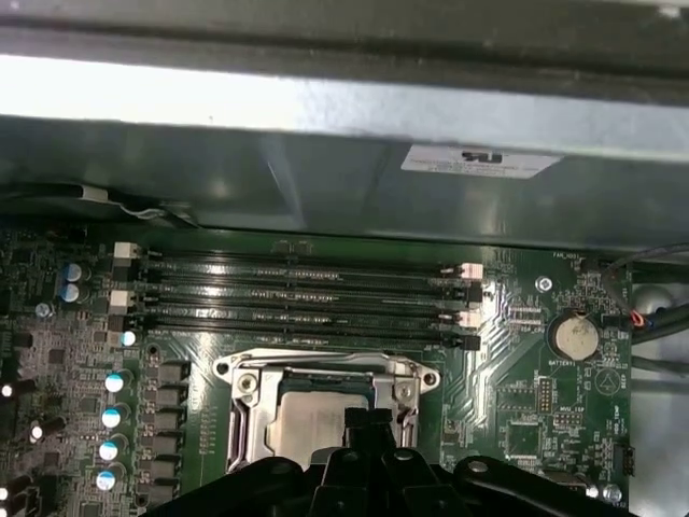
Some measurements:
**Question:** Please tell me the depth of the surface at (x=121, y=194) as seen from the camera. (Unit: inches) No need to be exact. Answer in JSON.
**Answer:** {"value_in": 6}

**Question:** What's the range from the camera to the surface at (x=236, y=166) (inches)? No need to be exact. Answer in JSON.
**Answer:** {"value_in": 5}

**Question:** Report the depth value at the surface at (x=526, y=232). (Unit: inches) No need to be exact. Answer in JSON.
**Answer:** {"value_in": 7}

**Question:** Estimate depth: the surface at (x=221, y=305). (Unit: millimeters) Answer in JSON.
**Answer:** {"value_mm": 192}

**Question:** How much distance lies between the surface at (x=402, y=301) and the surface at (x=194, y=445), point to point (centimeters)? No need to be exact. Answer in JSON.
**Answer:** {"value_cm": 11}

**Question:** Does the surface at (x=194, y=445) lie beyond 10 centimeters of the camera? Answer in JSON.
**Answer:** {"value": true}

